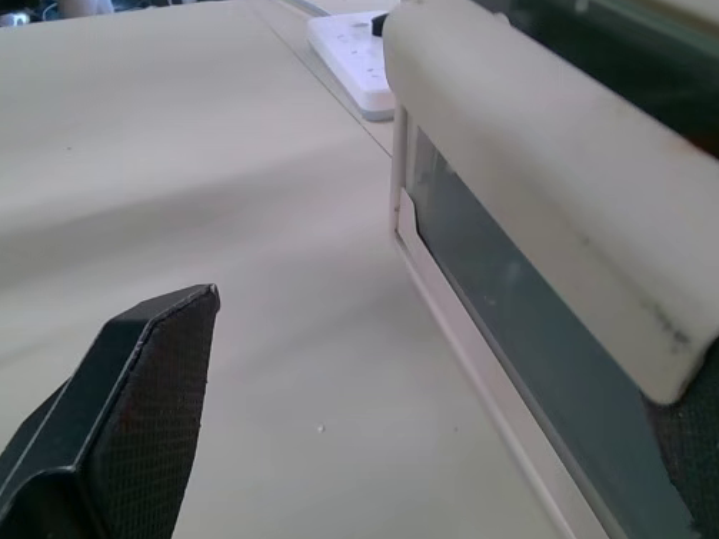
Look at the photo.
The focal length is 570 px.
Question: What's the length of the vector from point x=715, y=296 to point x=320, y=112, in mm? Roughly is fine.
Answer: roughly 446mm

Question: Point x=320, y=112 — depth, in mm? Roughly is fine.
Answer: roughly 492mm

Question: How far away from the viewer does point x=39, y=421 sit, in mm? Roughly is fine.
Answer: roughly 60mm

